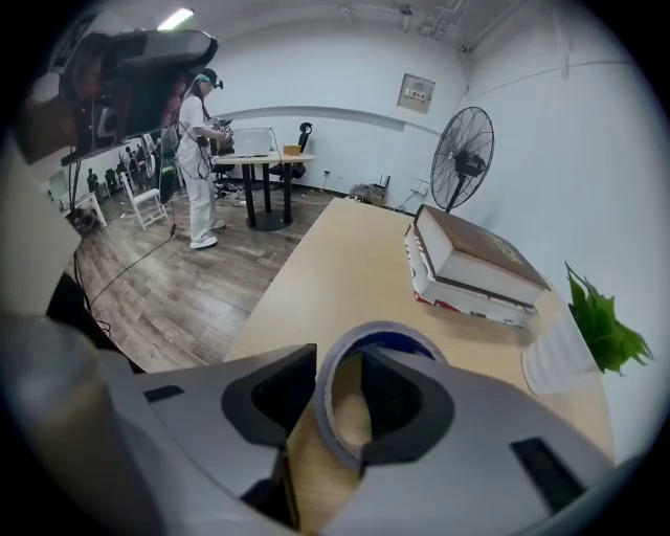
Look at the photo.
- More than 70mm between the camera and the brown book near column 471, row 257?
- yes
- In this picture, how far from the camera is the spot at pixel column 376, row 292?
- About 193mm.
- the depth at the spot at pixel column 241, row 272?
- Roughly 1123mm from the viewpoint.
